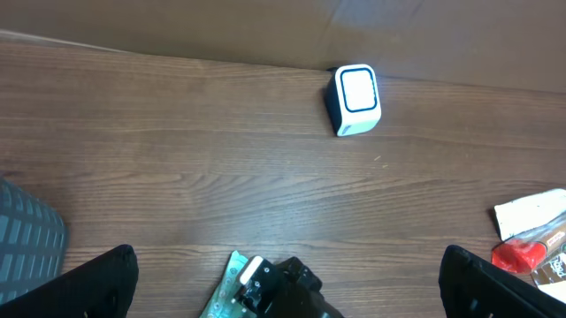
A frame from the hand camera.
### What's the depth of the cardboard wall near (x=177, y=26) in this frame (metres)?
~0.537 m

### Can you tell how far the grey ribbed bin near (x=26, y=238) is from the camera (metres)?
~0.326 m

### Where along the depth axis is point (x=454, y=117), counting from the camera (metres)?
~0.695 m

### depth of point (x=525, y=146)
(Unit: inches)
~28.1 in

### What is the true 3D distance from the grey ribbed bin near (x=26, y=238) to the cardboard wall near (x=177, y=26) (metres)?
~0.414 m

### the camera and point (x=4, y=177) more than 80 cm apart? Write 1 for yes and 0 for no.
0

